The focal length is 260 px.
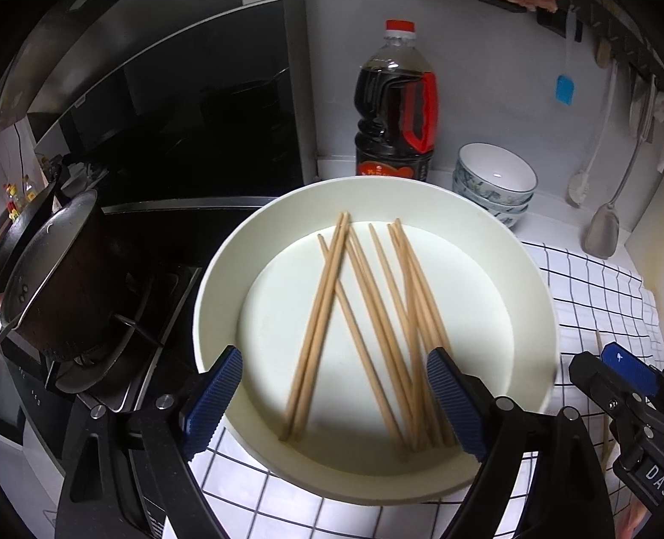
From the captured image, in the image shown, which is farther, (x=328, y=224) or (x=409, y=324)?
(x=328, y=224)

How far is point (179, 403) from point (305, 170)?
0.34m

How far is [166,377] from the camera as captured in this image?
21.7 centimetres

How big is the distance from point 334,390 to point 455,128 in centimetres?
37.6

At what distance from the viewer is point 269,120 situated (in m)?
0.29

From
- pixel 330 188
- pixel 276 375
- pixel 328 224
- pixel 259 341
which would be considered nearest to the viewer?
pixel 276 375

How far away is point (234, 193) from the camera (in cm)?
38.8

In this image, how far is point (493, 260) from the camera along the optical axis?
236mm

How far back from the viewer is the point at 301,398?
7.02 inches

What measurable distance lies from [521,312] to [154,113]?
0.54 m

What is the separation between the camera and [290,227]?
27.6 cm

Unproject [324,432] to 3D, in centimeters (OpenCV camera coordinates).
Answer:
(-0.6, 11.9, 16.5)

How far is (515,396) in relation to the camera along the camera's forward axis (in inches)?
5.98

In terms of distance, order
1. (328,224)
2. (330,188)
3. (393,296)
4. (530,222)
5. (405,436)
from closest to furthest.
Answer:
1. (405,436)
2. (393,296)
3. (330,188)
4. (328,224)
5. (530,222)

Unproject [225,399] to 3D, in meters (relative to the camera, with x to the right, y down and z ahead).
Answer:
(-0.042, 0.050, 0.087)

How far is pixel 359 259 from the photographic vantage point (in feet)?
0.88

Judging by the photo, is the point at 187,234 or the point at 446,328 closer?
the point at 446,328

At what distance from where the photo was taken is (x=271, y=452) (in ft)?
0.41

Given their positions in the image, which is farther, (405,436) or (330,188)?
(330,188)

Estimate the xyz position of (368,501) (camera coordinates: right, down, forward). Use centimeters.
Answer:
(1.8, 11.5, 9.1)

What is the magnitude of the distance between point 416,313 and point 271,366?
0.440 ft

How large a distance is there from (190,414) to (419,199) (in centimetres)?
28.3

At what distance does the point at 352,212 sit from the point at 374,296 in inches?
4.35
